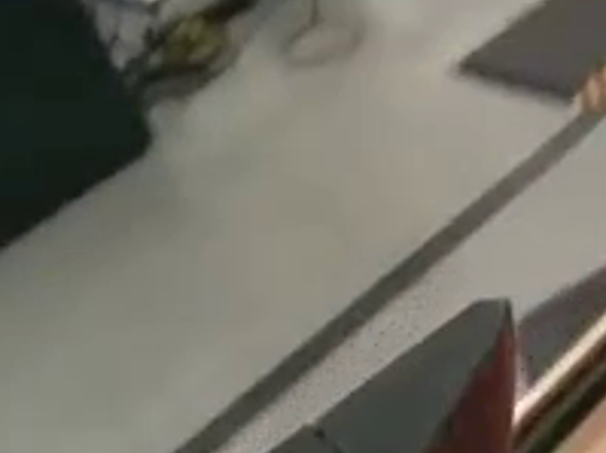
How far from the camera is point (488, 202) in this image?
224.9 centimetres

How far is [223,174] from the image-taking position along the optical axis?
2791 mm

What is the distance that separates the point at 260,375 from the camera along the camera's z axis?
2103mm

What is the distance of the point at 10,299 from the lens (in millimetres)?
2705

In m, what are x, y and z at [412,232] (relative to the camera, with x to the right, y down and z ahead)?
(0.252, 0.014, 2.278)

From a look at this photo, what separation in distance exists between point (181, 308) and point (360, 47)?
3.608ft

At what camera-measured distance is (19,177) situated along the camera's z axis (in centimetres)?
287.7

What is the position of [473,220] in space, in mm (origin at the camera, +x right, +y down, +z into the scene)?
(383, -13, 2221)

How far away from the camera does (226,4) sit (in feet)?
11.88

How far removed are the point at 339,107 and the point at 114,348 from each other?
91.0cm

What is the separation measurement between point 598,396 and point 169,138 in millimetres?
2587

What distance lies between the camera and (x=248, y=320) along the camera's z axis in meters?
2.27

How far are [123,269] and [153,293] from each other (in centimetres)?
16.5

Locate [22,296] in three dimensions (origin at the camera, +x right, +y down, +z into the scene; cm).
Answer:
(-64.9, 16.5, 268.2)

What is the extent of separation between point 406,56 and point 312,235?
2.609ft

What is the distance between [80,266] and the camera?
8.854 feet

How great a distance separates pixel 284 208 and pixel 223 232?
6.20 inches

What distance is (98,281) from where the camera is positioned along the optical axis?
2614 mm
